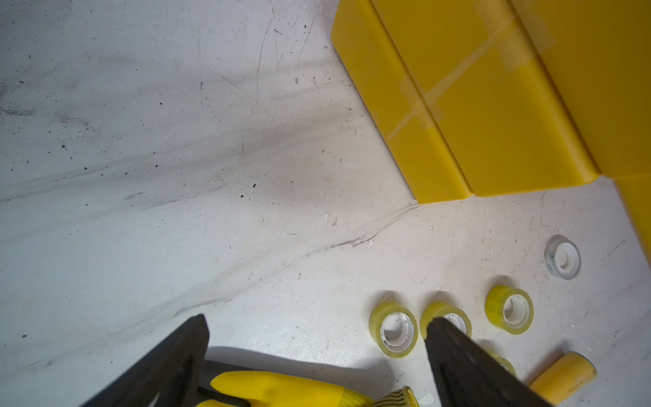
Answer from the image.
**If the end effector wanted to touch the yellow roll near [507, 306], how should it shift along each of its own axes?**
22.2 centimeters right, 13.9 centimeters down and 12.6 centimeters forward

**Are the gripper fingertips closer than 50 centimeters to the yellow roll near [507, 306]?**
yep

